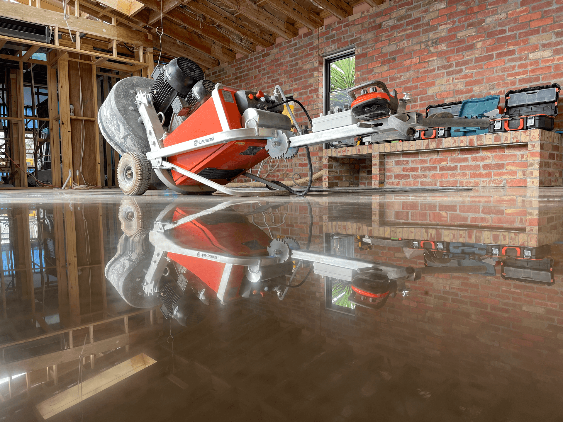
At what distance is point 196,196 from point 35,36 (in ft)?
16.3

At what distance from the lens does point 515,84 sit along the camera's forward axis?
14.8ft

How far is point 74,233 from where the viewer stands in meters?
0.84

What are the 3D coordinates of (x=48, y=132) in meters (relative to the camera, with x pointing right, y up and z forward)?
(-5.27, 1.79, 8.34)

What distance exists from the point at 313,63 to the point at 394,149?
2693mm

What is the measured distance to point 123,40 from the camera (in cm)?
644

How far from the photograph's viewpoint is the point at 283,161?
22.9 ft

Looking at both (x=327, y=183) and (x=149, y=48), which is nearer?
(x=327, y=183)

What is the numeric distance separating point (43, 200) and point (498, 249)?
8.89 ft

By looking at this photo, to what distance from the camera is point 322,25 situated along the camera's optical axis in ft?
21.0

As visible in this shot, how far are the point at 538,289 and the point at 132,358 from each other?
35 centimetres

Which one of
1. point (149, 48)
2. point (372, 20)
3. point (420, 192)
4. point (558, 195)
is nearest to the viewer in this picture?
point (558, 195)

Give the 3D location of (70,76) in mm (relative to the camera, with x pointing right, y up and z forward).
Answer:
(-4070, 2592, 7133)

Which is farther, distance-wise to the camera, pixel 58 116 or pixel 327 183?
pixel 58 116

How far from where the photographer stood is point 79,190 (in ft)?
18.1

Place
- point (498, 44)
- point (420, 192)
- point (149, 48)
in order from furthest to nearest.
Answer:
point (149, 48) > point (498, 44) > point (420, 192)

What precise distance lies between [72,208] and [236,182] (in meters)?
5.77

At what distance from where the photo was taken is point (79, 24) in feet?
19.8

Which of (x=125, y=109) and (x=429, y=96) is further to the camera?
(x=429, y=96)

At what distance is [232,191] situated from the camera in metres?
2.68

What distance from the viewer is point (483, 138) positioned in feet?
13.6

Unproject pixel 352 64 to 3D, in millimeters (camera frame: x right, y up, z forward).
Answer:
(1209, 2501, 6305)

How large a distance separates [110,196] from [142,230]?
7.83 feet
